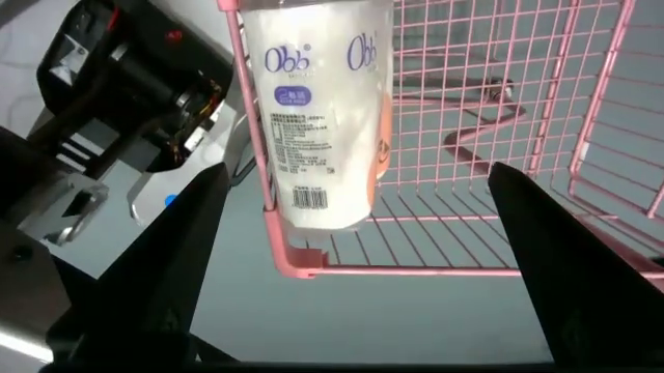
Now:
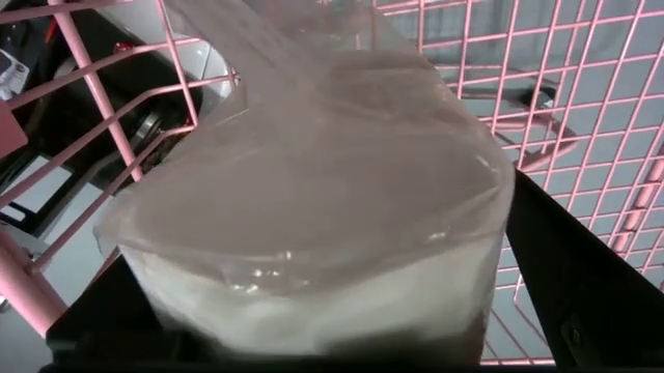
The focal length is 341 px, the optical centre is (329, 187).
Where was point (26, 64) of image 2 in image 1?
[87, 48]
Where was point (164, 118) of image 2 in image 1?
[194, 96]
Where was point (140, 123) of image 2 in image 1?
[175, 99]
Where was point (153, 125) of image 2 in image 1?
[185, 101]
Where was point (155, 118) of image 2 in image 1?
[187, 95]
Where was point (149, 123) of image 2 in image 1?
[183, 99]
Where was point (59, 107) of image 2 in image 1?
[112, 82]
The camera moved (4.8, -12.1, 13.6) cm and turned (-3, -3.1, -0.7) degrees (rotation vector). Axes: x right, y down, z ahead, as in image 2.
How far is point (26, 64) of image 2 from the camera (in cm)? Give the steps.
Match in image 1: (87, 48)
Lens distortion: small
With the camera's turn undone = (87, 48) rotated by (3, 3.1, 0.7) degrees = (110, 29)
Shift in x = 110 - 26 = 84 px
Pixels from centre = 110 - 329 = -219 px
Depth = (focal length · move right - pixels from centre · move ahead) / shift = (341 · 4.8 - (-219) · 13.6) / 84 = (1636.8 - (-2978.4)) / 84 = 4615.2 / 84 = 54.9 cm
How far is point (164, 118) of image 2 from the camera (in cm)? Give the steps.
Match in image 1: (194, 96)
Lens distortion: small
With the camera's turn undone = (194, 96) rotated by (3, 3.1, 0.7) degrees = (214, 77)
Shift in x = 214 - 164 = 50 px
Pixels from centre = 214 - 329 = -115 px
Depth = (focal length · move right - pixels from centre · move ahead) / shift = (341 · 4.8 - (-115) · 13.6) / 50 = (1636.8 - (-1564)) / 50 = 3200.8 / 50 = 64.0 cm
